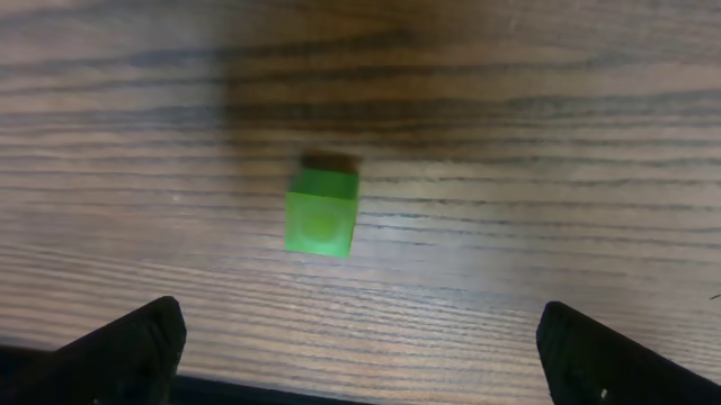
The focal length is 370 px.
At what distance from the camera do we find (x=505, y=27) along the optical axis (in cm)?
12.9

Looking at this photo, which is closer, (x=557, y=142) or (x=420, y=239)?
(x=557, y=142)

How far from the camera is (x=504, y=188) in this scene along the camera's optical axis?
155 millimetres

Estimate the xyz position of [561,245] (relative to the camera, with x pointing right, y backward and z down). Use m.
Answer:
(0.091, -0.165, 0.018)

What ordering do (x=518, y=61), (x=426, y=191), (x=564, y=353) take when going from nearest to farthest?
(x=564, y=353) → (x=518, y=61) → (x=426, y=191)

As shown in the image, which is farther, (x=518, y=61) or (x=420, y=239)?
(x=420, y=239)

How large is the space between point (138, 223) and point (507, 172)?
0.559ft

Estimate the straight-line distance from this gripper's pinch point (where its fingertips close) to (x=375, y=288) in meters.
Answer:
0.08

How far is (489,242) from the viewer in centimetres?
16.6

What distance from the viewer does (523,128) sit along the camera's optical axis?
0.14 m

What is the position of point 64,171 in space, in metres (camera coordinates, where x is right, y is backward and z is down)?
(-0.134, -0.167, -0.016)

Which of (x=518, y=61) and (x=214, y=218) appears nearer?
(x=518, y=61)

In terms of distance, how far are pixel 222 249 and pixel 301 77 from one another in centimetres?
9.1

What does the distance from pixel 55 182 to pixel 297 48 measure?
132 mm

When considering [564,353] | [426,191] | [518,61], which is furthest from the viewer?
[426,191]

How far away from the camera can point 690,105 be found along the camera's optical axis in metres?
0.14

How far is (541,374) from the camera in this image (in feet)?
0.66

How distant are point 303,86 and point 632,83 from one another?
0.12m

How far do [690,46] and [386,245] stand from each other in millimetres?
133

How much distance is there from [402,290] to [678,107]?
0.436ft

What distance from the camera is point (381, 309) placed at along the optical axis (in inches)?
7.42

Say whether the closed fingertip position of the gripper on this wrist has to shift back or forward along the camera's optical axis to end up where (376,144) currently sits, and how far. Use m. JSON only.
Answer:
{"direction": "forward", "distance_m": 0.051}

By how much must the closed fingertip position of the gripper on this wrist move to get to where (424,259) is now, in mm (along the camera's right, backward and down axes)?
(30, -73, -6)

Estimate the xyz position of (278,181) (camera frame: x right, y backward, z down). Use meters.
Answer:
(-0.035, -0.161, -0.011)

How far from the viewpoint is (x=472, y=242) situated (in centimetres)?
16.7

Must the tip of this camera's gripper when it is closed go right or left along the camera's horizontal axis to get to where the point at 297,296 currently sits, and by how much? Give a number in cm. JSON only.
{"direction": "left", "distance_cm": 3.1}

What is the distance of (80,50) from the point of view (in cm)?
14.3
